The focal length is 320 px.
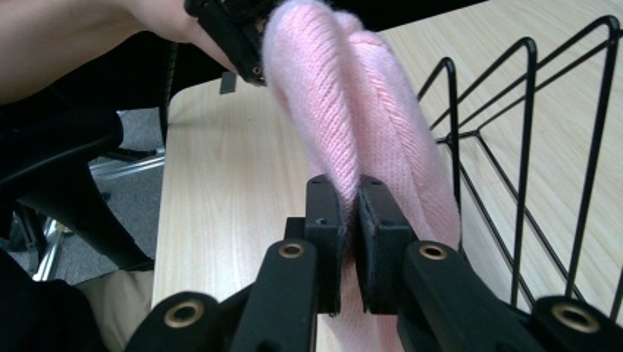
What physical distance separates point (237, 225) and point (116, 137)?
0.663 feet

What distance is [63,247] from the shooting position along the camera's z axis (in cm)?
117.1

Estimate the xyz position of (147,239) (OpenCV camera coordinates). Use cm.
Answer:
(-57.6, 22.6, 112.2)

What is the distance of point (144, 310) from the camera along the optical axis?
0.374 m

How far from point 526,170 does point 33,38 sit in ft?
1.309

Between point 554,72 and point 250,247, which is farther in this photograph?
point 554,72

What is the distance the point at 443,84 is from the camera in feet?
1.193

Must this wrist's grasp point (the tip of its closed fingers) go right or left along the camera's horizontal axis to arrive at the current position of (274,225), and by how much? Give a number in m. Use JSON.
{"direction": "left", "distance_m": 0.044}

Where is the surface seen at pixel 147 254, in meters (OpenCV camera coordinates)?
(-0.559, 0.270, 1.089)

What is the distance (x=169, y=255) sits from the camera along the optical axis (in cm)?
30.5

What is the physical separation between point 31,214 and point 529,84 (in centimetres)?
146.6

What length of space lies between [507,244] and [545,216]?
0.141 feet

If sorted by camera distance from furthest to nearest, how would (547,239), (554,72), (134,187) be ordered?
(134,187), (554,72), (547,239)

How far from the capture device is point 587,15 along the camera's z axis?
0.389 metres

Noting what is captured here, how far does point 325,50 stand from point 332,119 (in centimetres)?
2.0

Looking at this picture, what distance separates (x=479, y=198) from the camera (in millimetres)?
279

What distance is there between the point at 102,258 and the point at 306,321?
52.00 inches

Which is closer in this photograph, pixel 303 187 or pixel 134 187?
pixel 303 187

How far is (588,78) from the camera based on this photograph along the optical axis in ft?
1.093

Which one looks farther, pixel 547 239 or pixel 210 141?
pixel 210 141

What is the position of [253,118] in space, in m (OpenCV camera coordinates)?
(-0.070, -0.071, 0.391)

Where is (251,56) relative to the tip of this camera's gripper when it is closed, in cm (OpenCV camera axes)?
(-4.8, -8.6, 10.1)

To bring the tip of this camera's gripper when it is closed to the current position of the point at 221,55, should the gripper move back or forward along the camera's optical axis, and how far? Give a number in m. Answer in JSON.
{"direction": "forward", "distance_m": 0.106}

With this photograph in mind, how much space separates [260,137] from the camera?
371 mm

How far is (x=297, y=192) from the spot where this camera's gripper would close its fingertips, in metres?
0.208

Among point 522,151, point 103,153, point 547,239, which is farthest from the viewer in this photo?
point 103,153

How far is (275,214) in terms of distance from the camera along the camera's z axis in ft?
1.017
